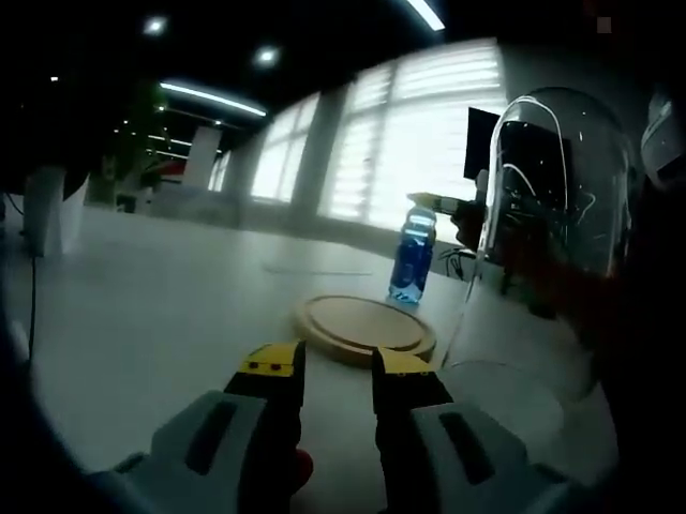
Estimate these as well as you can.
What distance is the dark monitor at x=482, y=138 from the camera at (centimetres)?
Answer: 81.4
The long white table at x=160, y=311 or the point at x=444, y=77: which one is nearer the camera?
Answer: long white table at x=160, y=311
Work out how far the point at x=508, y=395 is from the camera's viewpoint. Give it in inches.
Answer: 5.6
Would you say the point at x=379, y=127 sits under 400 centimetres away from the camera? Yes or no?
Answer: yes
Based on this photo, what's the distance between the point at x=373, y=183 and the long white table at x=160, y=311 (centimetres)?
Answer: 191.2
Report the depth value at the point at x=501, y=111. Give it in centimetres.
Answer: 106.7
